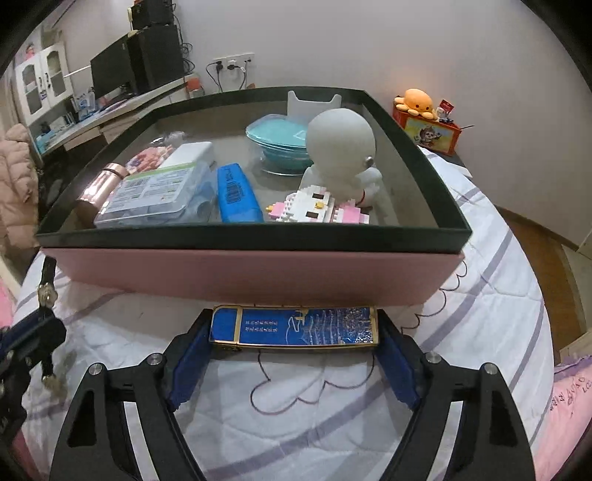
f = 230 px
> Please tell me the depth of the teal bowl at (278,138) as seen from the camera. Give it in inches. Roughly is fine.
6 in
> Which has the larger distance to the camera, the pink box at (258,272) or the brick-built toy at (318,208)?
The brick-built toy
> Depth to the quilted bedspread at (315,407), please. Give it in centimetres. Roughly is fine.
9 cm
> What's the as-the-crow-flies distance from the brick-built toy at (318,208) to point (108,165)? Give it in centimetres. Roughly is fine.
19 cm
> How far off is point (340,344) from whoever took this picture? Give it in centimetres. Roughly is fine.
9 cm
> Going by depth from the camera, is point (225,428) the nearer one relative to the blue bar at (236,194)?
Yes
